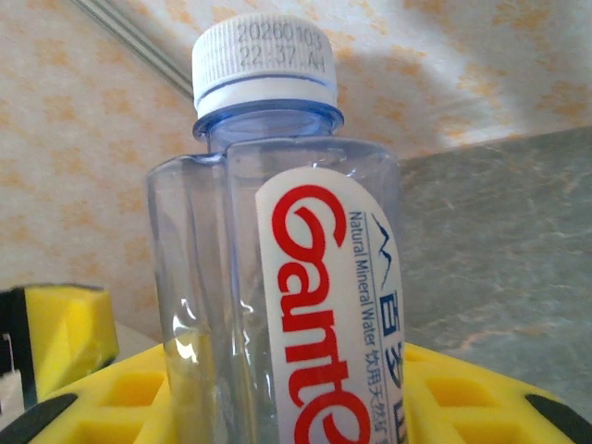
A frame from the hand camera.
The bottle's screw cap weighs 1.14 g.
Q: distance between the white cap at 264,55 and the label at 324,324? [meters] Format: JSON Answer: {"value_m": 0.049}
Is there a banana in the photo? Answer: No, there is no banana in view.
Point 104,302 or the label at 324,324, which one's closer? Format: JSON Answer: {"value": "label at 324,324"}
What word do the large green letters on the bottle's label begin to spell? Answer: The letters are red, spelling "Gante…"
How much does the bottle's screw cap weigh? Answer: 1.14 g
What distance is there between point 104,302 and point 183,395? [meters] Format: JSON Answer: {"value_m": 0.127}
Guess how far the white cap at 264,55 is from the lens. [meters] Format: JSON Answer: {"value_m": 0.068}
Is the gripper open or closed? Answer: The gripper is open, with its fingers spread apart.
